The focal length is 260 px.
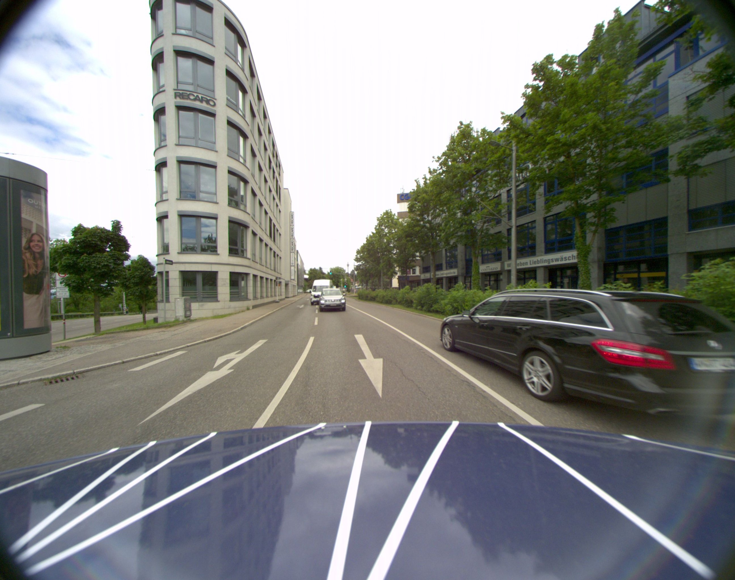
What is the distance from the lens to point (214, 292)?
56.1 feet

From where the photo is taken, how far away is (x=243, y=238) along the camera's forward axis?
19.5 m

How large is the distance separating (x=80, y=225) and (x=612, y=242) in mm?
30029

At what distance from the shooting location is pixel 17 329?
6225 millimetres

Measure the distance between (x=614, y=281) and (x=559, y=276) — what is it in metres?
4.05

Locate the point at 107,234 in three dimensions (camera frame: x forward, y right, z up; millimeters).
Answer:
(14509, -14670, 3291)

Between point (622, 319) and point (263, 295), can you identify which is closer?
point (622, 319)

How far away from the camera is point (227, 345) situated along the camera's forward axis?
8.08m

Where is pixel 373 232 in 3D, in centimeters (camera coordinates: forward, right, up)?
(5001, 95, 1161)

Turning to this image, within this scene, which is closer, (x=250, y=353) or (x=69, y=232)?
(x=250, y=353)

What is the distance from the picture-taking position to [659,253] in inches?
519

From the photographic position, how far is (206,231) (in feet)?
70.0

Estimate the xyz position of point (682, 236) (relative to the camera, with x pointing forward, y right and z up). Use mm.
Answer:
(11895, 14461, 2596)

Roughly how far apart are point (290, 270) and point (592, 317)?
49281mm

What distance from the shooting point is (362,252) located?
58.8 metres

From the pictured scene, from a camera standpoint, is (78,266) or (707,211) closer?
(707,211)

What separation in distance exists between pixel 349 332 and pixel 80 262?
14.8 m

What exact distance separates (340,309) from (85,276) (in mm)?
13860

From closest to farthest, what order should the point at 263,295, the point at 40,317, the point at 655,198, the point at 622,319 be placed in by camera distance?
the point at 622,319, the point at 40,317, the point at 655,198, the point at 263,295

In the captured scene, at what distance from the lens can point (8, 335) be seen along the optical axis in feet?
20.1

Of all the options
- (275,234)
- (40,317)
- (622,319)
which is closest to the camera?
(622,319)

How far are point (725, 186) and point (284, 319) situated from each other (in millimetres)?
20882

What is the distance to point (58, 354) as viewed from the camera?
7.39 metres
